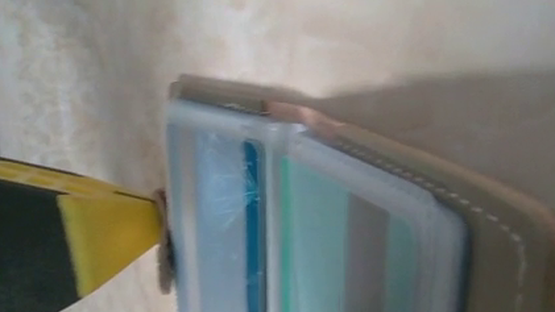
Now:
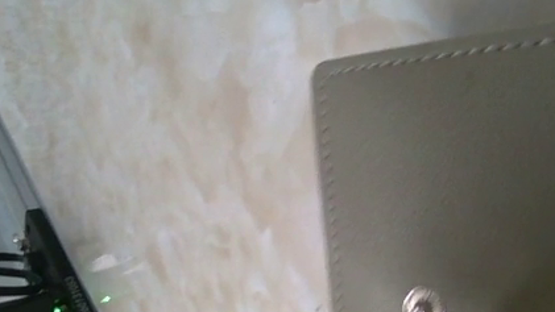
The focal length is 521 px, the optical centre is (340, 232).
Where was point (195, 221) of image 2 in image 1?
out of view
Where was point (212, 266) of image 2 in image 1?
out of view
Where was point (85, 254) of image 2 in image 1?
out of view
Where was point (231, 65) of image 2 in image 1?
hidden
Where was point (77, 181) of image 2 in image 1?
out of view
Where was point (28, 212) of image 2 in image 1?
out of view
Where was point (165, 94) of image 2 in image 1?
hidden
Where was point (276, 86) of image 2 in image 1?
hidden
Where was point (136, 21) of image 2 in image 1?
hidden
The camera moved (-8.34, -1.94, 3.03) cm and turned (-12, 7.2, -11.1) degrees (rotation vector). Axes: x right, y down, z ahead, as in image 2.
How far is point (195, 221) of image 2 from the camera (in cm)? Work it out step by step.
In image 1: out of view, so can't triangulate
Estimated depth ≈ 23.0 cm
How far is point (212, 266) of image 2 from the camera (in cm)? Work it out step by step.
In image 1: out of view, so can't triangulate
Estimated depth ≈ 22.7 cm
